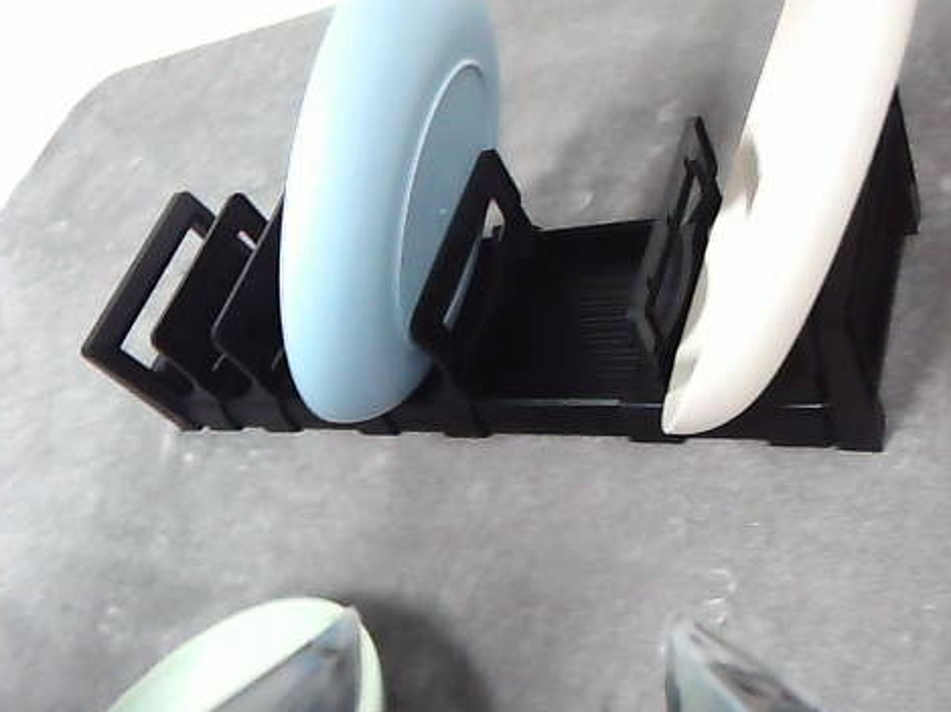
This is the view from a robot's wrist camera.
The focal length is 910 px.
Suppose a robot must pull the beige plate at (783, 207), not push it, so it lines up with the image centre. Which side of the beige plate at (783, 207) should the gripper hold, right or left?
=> Left
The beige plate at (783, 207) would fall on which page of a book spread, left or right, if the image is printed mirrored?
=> Left
